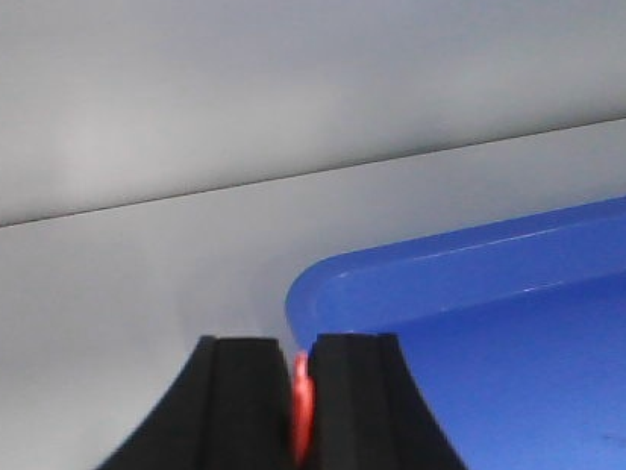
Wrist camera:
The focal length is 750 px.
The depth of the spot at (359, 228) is 42.3 centimeters.
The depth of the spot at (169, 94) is 42.1 centimeters.
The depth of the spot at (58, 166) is 42.5 centimeters.
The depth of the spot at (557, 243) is 37.3 centimeters.
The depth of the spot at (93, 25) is 38.6 centimeters.
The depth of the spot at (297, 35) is 42.5 centimeters.
